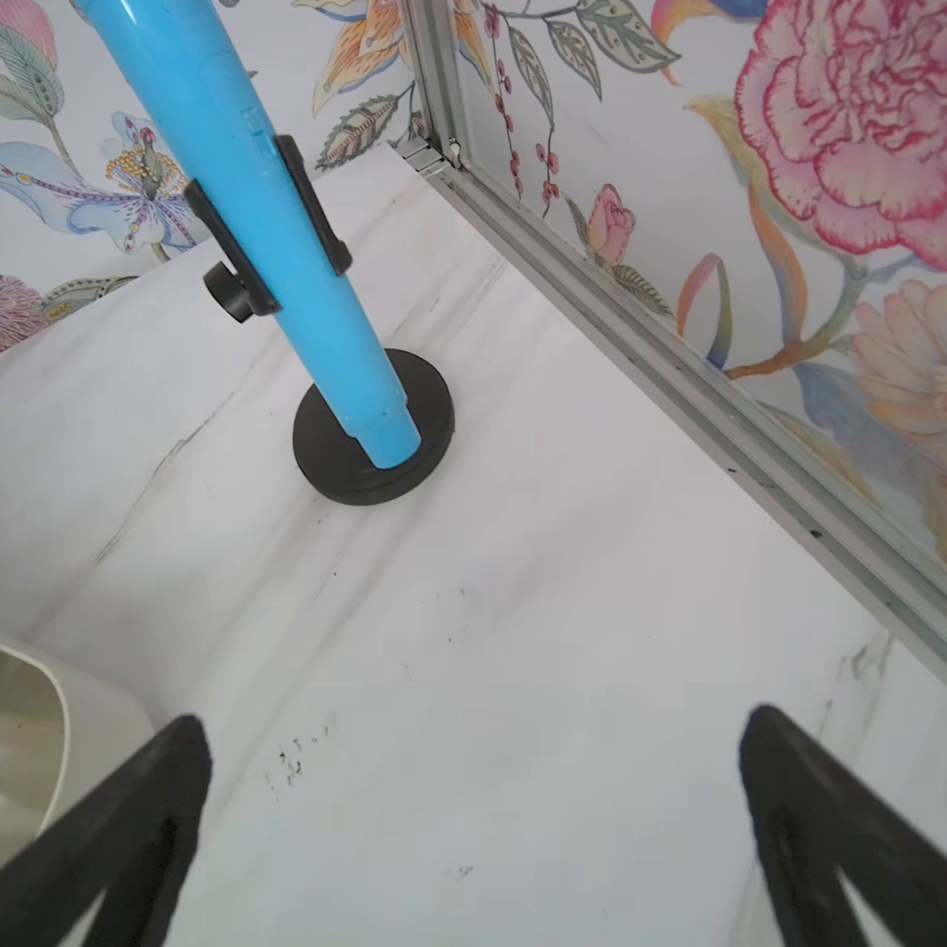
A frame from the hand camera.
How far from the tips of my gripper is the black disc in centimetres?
26.8 centimetres.
